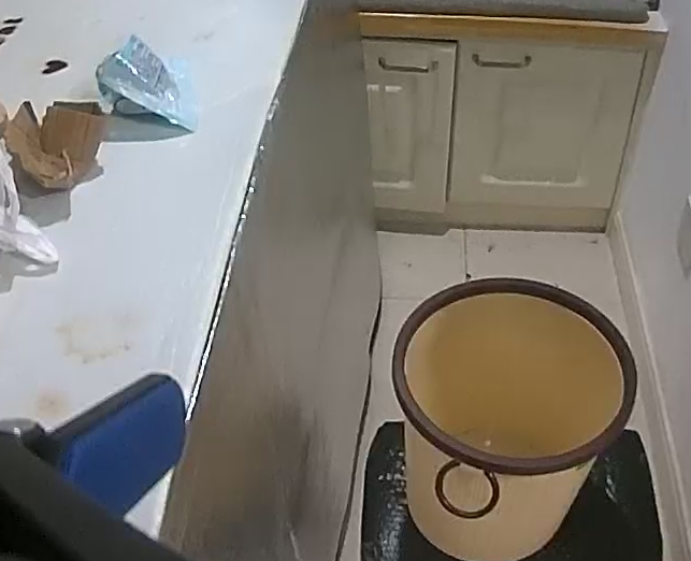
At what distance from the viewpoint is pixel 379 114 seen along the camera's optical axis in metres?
1.499

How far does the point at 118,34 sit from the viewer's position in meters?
0.827

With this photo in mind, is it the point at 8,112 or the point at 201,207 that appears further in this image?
the point at 8,112

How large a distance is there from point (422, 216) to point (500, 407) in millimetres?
754

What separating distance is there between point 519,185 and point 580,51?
338 mm

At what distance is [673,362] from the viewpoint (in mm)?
1242

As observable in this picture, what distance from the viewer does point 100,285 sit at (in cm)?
55.8

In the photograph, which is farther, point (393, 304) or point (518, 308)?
point (393, 304)

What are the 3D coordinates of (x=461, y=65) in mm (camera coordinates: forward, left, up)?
(1406, -208, 391)

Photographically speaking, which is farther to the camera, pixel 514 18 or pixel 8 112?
pixel 514 18

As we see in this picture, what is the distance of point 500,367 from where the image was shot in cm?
95.3

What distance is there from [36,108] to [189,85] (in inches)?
6.13

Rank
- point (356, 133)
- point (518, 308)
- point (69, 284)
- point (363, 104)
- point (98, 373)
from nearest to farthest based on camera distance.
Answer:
1. point (98, 373)
2. point (69, 284)
3. point (518, 308)
4. point (356, 133)
5. point (363, 104)

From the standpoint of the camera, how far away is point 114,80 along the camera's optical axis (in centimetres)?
66.5

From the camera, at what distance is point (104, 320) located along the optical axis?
53.5 centimetres

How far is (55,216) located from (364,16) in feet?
2.881

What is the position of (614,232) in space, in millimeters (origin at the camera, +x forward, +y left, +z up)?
(1630, -568, 96)

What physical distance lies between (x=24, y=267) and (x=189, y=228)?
0.435 ft

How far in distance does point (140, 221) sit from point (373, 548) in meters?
0.557

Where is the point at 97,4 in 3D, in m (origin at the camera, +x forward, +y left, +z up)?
(0.883, 0.304, 0.318)

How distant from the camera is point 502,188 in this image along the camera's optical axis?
162.5 cm

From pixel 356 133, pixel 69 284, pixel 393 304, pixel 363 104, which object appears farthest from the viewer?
pixel 393 304

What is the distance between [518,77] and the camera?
142.1 centimetres
